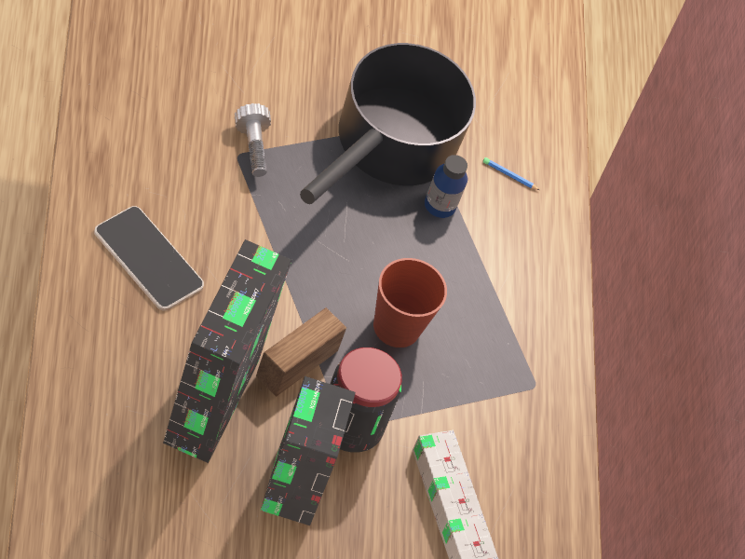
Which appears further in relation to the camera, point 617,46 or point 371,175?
point 617,46

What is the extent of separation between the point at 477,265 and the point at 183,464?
510 millimetres

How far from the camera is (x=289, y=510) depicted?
308.1cm

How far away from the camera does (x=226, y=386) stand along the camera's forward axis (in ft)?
9.758

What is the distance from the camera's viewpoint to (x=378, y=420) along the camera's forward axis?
310.8 cm

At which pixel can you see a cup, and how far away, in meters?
[407, 301], 3.289 meters

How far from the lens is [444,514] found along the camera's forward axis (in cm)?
310.9

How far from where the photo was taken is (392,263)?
3224mm

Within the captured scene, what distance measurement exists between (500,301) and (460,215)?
140 millimetres

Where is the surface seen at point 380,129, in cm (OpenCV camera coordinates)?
(1.1, -20.3, 345.6)

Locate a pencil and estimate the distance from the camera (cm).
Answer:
(509, 173), 345.7 cm

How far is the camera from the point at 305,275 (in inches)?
130.03

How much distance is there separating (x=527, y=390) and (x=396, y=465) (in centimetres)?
21.7

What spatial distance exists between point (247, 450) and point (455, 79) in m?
0.624

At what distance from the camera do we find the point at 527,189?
3.457 m

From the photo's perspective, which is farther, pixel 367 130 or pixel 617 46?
pixel 617 46

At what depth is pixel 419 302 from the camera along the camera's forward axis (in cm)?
327.9

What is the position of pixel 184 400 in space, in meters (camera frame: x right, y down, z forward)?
(-0.222, 0.143, 3.029)
